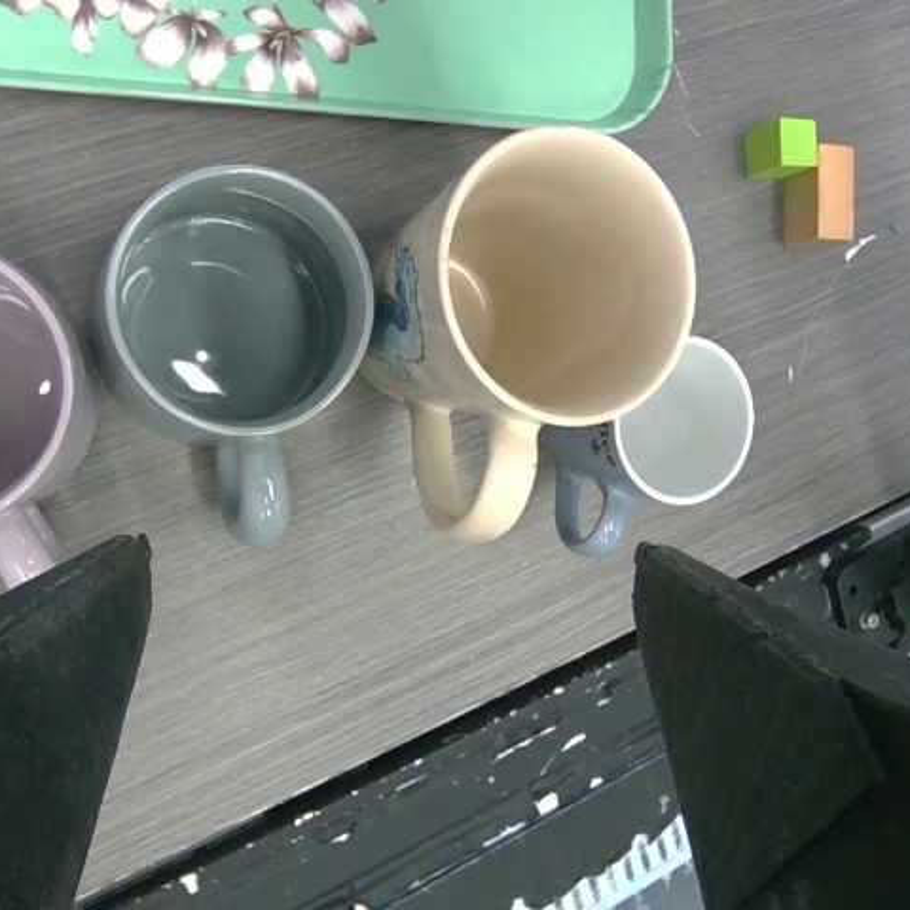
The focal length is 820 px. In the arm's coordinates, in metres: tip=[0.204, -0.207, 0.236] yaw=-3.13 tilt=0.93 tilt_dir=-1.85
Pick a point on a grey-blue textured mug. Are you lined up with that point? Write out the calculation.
Grey-blue textured mug: at (234, 317)
Going straight down, the gripper lands at: (246, 512)
Error right in the image ≈ 0.006 m
Error up in the image ≈ 0.080 m
Image right, in the arm's axes = (cos(yaw), sin(yaw)) = (cos(-3.13), sin(-3.13)) = (-1.000, -0.012)
Image up, in the arm's axes = (-sin(yaw), cos(yaw)) = (0.012, -1.000)
Move = error right × image right + error up × image up = 0.006 × (-1.000, -0.012) + 0.080 × (0.012, -1.000) = (-0.005, -0.080) m
New position = tip + move = (0.204, -0.207) + (-0.005, -0.080) = (0.199, -0.287) m
Length of the move = √((-0.005)² + (-0.080)²) = 0.080 m
Lined up (within 0.02 m)? 0.080 ≥ 0.02, so no
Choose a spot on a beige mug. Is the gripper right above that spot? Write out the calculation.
Beige mug: at (535, 273)
Going straight down, the gripper lands at: (246, 512)
Error right in the image ≈ 0.123 m
Error up in the image ≈ 0.097 m
Image right, in the arm's axes = (cos(yaw), sin(yaw)) = (cos(-3.13), sin(-3.13)) = (-1.000, -0.012)
Image up, in the arm's axes = (-sin(yaw), cos(yaw)) = (0.012, -1.000)
Move = error right × image right + error up × image up = 0.123 × (-1.000, -0.012) + 0.097 × (0.012, -1.000) = (-0.122, -0.098) m
New position = tip + move = (0.204, -0.207) + (-0.122, -0.098) = (0.082, -0.305) m
Length of the move = √((-0.122)² + (-0.098)²) = 0.156 m
Lined up (within 0.02 m)? 0.156 ≥ 0.02, so no
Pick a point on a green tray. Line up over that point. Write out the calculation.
Green tray: at (455, 61)
Going straight down, the gripper lands at: (246, 512)
Error right in the image ≈ 0.108 m
Error up in the image ≈ 0.205 m
Image right, in the arm's axes = (cos(yaw), sin(yaw)) = (cos(-3.13), sin(-3.13)) = (-1.000, -0.012)
Image up, in the arm's axes = (-sin(yaw), cos(yaw)) = (0.012, -1.000)
Move = error right × image right + error up × image up = 0.108 × (-1.000, -0.012) + 0.205 × (0.012, -1.000) = (-0.106, -0.206) m
New position = tip + move = (0.204, -0.207) + (-0.106, -0.206) = (0.098, -0.413) m
Length of the move = √((-0.106)² + (-0.206)²) = 0.232 m
Already lined up (within 0.02 m)? 0.232 ≥ 0.02, so no
